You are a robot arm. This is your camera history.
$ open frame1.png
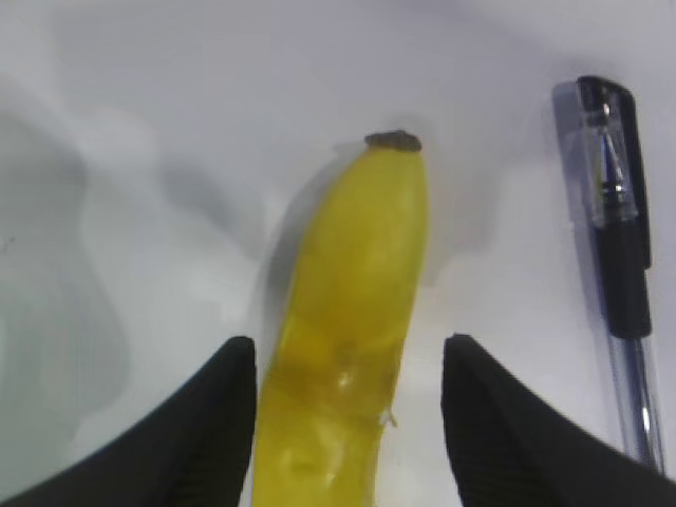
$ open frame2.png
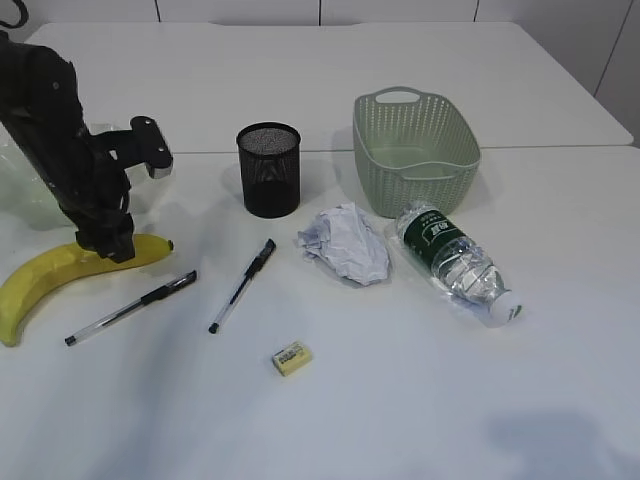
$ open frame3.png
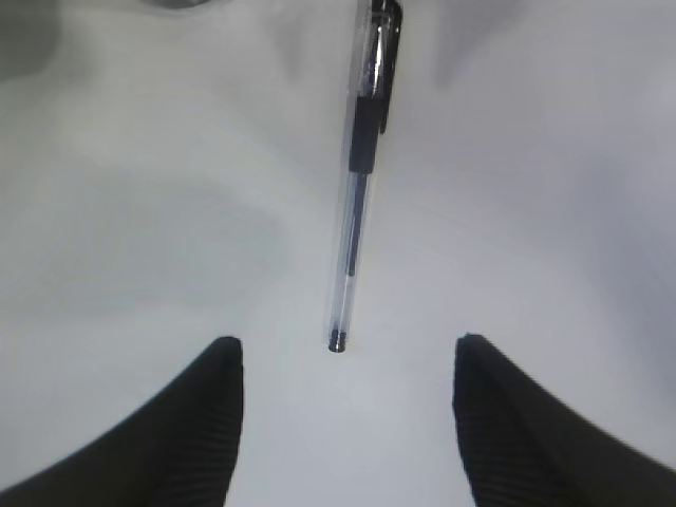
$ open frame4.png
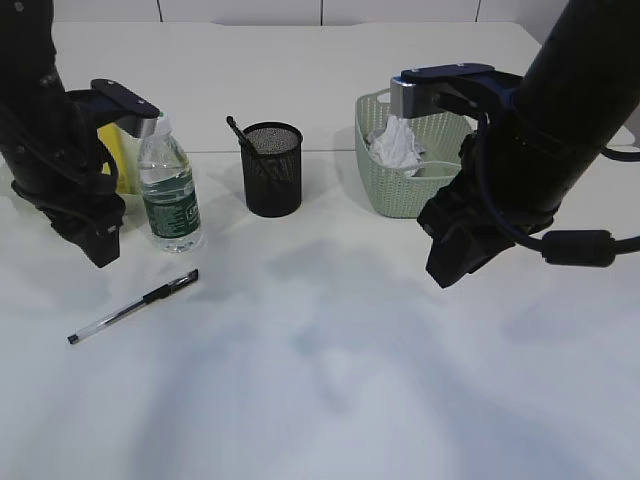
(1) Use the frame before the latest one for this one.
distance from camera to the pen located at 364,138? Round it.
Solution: 20 centimeters
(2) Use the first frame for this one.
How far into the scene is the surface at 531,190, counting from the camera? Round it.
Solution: 14 centimeters
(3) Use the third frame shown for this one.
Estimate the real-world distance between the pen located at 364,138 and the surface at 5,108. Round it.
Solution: 15 centimeters
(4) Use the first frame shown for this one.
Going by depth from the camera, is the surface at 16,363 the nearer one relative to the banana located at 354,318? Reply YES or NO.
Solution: NO
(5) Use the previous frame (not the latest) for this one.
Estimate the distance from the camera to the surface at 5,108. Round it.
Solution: 22 centimeters
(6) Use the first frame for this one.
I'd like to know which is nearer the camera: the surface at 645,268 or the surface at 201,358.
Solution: the surface at 645,268
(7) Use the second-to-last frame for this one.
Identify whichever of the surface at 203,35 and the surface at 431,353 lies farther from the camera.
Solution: the surface at 431,353
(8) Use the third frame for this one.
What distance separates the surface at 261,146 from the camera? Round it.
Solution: 21 centimeters
